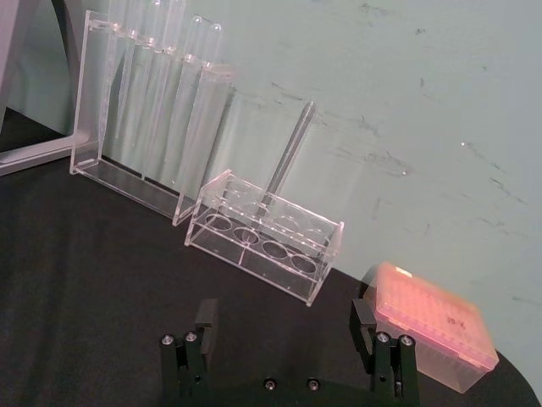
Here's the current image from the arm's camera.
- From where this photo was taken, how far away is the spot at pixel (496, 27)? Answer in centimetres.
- About 30 cm.
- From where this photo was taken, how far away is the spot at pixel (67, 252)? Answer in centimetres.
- About 31 cm.
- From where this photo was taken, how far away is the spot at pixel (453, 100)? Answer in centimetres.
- About 33 cm.
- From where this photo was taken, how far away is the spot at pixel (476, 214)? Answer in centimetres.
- About 36 cm.
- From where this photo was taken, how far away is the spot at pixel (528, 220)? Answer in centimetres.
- About 35 cm.
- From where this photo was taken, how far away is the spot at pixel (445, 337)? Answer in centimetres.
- About 31 cm.
